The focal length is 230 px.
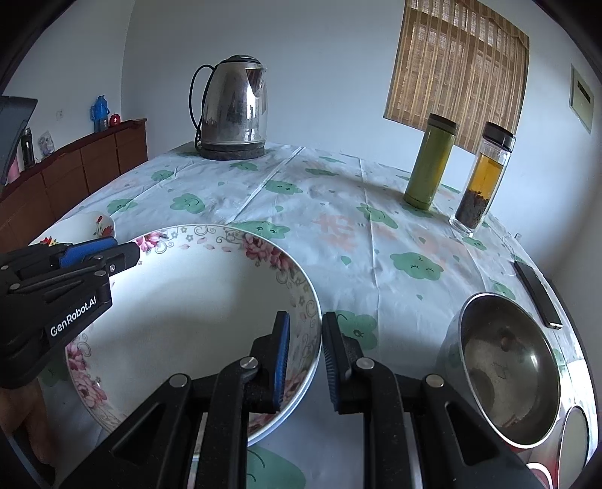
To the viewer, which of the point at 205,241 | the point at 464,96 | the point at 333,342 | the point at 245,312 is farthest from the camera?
the point at 464,96

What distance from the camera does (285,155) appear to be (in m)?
0.513

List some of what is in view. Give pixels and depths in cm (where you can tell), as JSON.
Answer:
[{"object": "green flask", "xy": [429, 162], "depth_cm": 34.9}, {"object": "steel bowl", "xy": [508, 369]}, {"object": "kettle", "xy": [235, 109], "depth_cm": 40.2}, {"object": "tea jar", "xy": [482, 177], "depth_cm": 29.9}, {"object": "phone", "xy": [538, 293]}]

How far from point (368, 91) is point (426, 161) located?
4.500ft

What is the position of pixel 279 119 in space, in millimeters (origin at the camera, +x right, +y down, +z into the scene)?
(-176, -1040, 1491)

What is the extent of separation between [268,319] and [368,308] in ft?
0.287

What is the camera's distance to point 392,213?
348 mm

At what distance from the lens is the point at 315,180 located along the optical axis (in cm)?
39.7

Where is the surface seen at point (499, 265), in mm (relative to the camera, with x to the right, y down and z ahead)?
(341, 11, 295)

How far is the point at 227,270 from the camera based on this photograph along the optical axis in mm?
182

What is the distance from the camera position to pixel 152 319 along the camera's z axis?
0.467ft

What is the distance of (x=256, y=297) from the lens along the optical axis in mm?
167

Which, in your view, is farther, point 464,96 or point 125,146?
point 125,146

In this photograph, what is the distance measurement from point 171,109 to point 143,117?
397 mm

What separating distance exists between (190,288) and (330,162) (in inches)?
18.01

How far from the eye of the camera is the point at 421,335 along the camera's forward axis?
0.173 m

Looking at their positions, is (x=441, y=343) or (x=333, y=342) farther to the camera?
(x=441, y=343)

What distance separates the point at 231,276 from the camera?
0.180 metres
